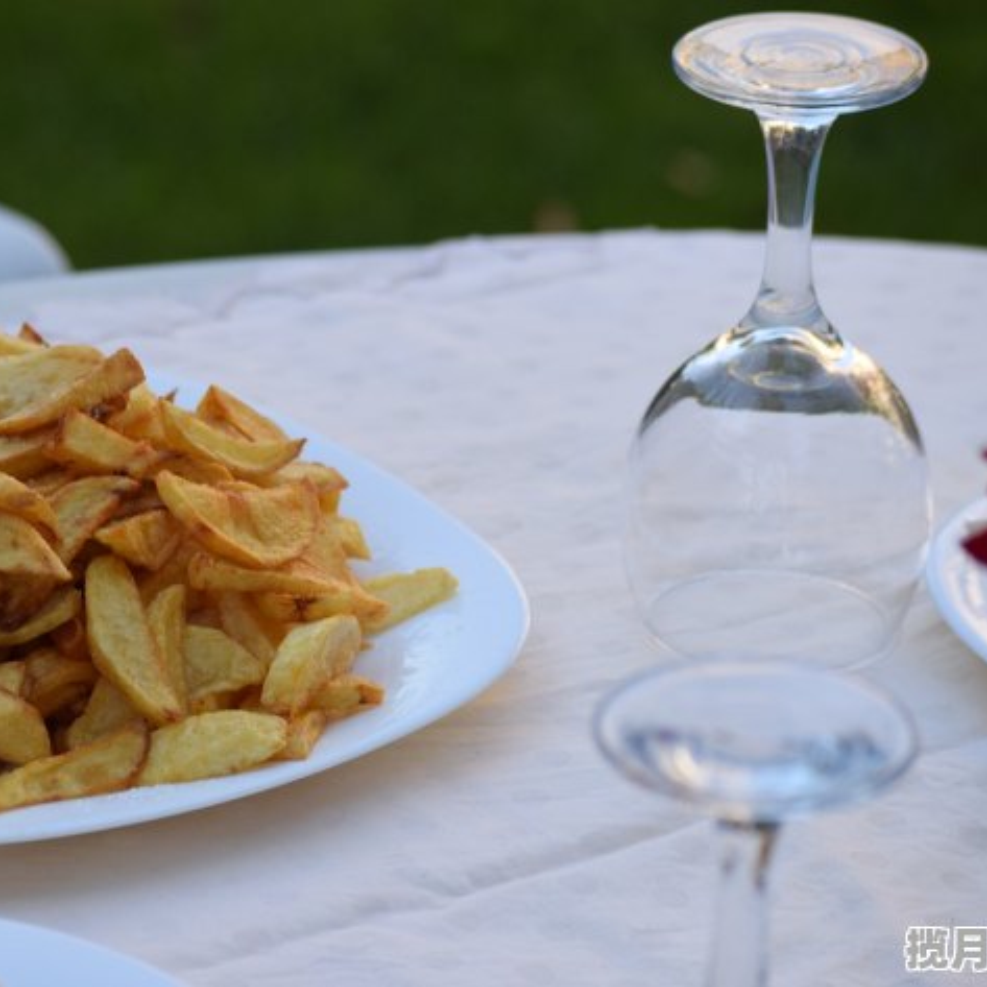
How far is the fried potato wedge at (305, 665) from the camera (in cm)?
108.0
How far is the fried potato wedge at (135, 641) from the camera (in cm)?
106.1
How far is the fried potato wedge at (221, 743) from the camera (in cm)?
105.9
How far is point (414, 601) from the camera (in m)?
1.152
